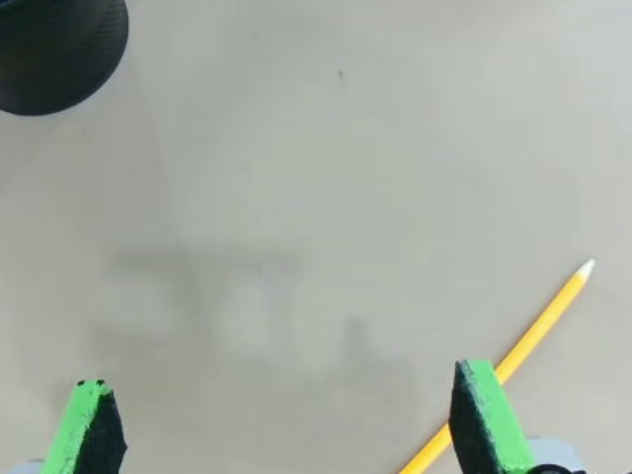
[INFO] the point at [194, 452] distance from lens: 23.4 centimetres
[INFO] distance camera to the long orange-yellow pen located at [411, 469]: 24.6 centimetres
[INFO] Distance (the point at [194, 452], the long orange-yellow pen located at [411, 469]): 9.6 centimetres
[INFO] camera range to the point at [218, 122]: 25.0 centimetres
